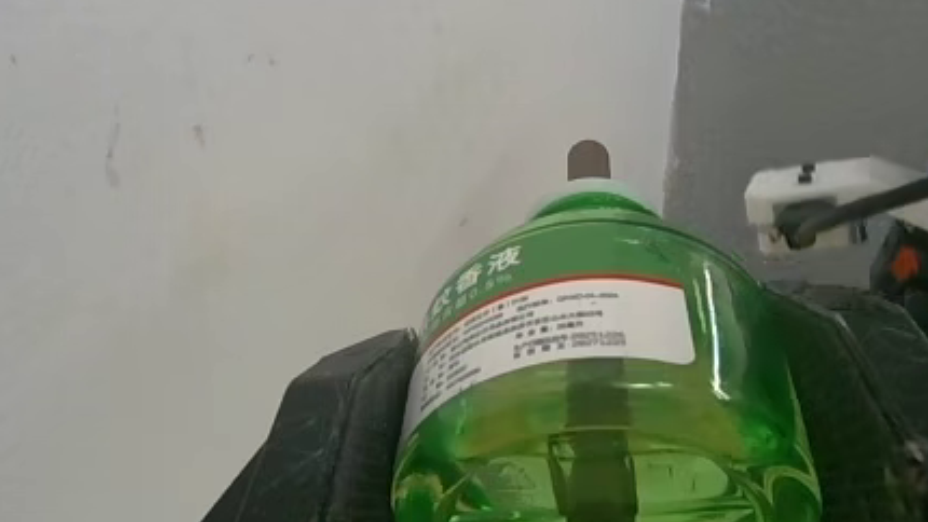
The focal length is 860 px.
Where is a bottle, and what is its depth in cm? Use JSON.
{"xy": [603, 469], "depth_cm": 8.1}
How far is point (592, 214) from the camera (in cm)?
9.9
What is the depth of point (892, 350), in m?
0.077
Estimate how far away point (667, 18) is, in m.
0.761
